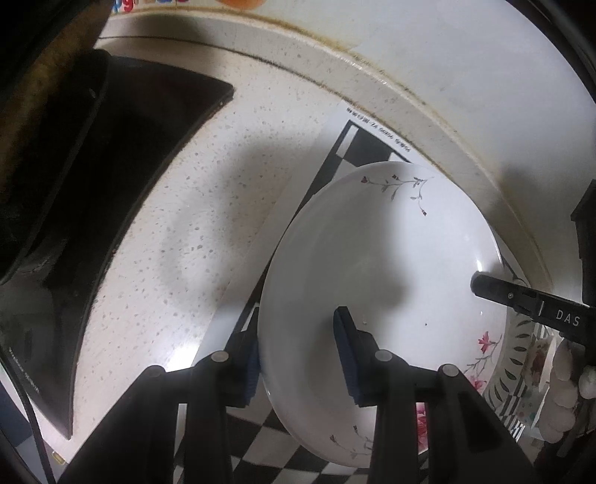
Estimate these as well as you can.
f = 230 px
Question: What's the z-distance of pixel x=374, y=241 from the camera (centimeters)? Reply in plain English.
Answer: It's about 15.8 centimetres away.

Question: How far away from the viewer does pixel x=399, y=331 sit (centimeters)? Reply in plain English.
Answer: 15.8 centimetres, roughly.

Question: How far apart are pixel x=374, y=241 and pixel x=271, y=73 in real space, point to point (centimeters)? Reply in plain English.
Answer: The distance is about 20.3 centimetres.

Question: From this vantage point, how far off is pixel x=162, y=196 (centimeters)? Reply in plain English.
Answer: The camera is 14.5 centimetres from pixel x=162, y=196.

